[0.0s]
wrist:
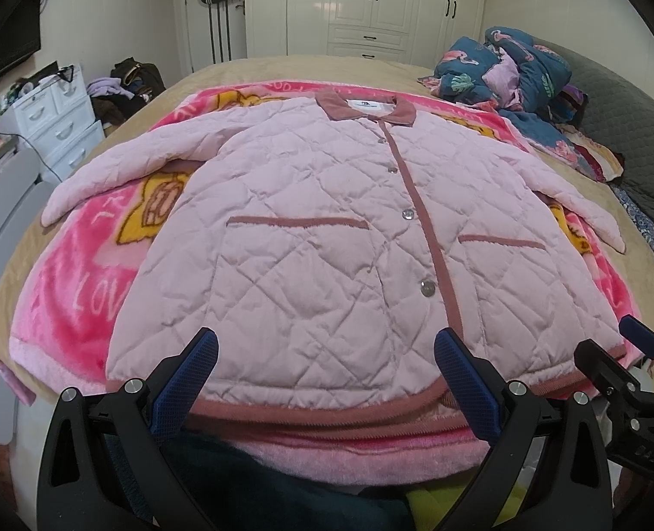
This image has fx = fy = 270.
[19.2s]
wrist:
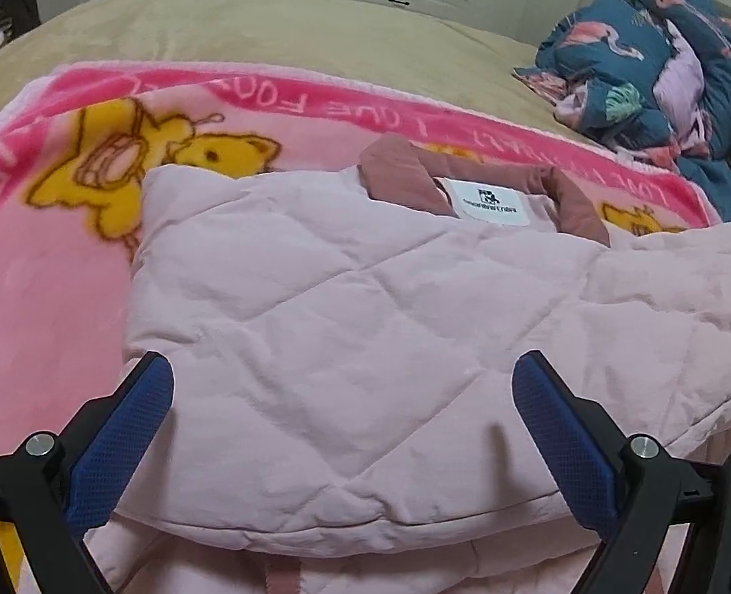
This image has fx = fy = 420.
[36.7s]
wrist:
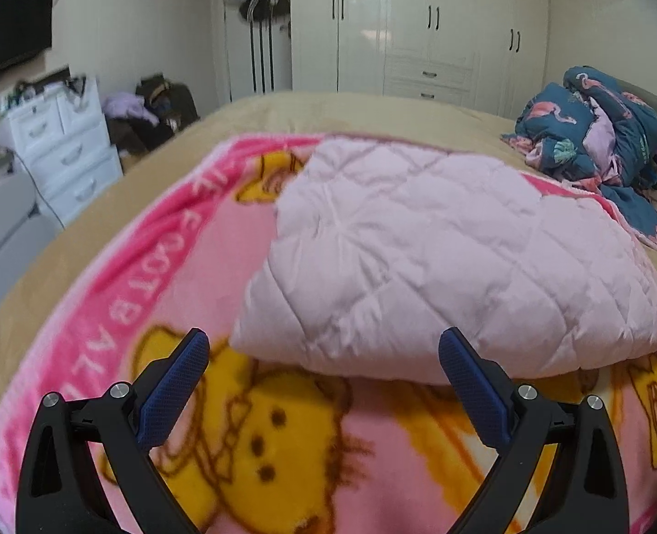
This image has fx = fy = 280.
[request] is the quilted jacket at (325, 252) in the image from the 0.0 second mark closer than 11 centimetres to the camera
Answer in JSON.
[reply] {"estimate": false}
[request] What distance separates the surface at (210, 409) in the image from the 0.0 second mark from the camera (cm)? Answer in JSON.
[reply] {"estimate_cm": 15.9}
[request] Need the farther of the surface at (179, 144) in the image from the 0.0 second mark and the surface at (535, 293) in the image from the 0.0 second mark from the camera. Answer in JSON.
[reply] {"estimate": "surface at (179, 144) in the image from the 0.0 second mark"}
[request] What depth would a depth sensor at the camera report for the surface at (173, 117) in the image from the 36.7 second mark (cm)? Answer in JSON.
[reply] {"estimate_cm": 144.0}
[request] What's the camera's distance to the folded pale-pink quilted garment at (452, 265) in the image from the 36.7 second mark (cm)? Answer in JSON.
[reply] {"estimate_cm": 18.9}
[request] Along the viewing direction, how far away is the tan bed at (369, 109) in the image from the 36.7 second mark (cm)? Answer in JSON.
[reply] {"estimate_cm": 102.4}
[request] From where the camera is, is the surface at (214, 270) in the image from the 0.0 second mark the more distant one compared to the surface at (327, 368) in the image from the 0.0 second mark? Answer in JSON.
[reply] {"estimate": true}
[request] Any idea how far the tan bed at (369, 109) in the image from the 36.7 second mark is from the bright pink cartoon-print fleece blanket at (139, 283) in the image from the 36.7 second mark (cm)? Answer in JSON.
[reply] {"estimate_cm": 107.2}
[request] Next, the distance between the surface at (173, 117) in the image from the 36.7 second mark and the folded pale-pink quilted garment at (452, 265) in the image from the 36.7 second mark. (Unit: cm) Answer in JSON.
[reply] {"estimate_cm": 191.6}
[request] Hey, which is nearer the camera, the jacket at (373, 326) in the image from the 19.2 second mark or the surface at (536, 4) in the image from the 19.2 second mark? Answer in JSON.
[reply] {"estimate": "jacket at (373, 326) in the image from the 19.2 second mark"}
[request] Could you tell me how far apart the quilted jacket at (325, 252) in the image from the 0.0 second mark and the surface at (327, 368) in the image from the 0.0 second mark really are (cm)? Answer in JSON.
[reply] {"estimate_cm": 10.6}
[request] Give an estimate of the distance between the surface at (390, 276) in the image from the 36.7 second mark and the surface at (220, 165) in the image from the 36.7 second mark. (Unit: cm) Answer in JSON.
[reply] {"estimate_cm": 43.6}
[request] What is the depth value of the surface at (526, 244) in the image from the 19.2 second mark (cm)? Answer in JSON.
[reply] {"estimate_cm": 22.3}
